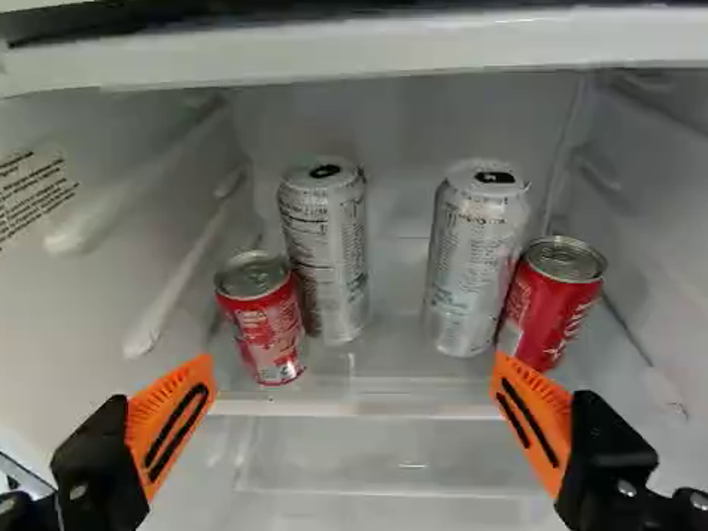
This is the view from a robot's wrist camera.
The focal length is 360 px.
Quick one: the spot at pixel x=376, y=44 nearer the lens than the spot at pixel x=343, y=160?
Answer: Yes.
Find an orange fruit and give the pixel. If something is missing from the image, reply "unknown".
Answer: unknown
